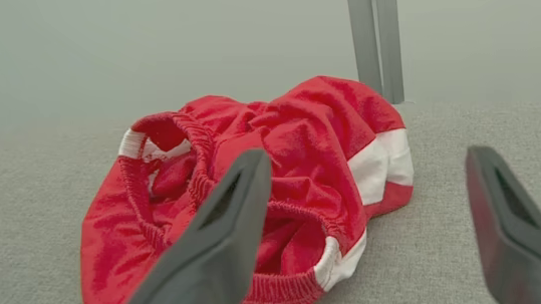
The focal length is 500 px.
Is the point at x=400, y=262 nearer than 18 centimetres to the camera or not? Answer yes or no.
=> No
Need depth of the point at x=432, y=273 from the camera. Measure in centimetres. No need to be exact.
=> 27 centimetres
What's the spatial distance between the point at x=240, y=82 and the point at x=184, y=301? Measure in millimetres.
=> 851 millimetres
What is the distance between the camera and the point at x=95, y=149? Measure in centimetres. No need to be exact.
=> 53 centimetres
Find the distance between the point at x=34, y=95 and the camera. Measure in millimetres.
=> 1104 millimetres
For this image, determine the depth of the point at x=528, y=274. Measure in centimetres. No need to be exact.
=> 7 centimetres
